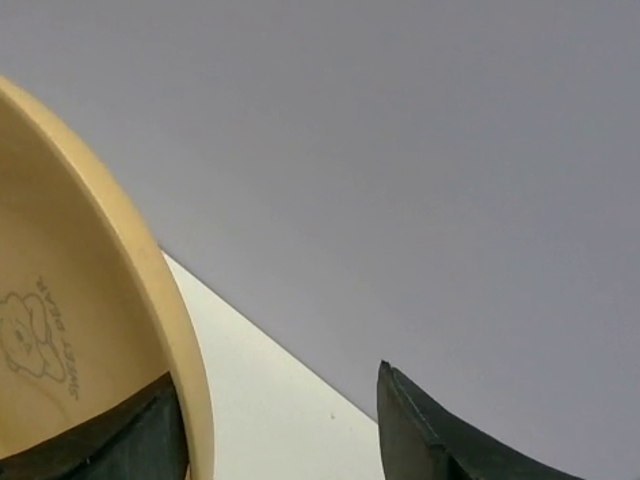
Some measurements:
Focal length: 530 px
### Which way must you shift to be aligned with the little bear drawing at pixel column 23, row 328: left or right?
left

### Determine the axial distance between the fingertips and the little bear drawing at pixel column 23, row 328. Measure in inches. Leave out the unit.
1.1

